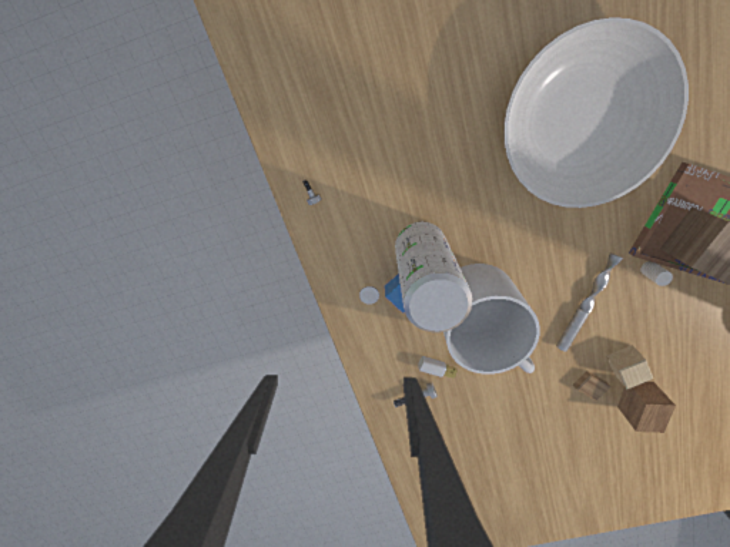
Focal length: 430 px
Q1. hey which is further back, the bolt near 311,194 or the plug near 437,368
A1. The plug.

Q2. The bowl near 596,113 closer than 20 cm to the lens?
A2. No.

Q3. What's the z-distance of the mug near 494,325 from the camera?
A3. Around 48.7 cm.

Q4. camera distance: the can near 431,279 less than the coin near 368,295?
A4. Yes.

Q5. Work out how far the spot at pixel 378,536 is from the camera's viewpoint.
A5. Around 163.9 cm.

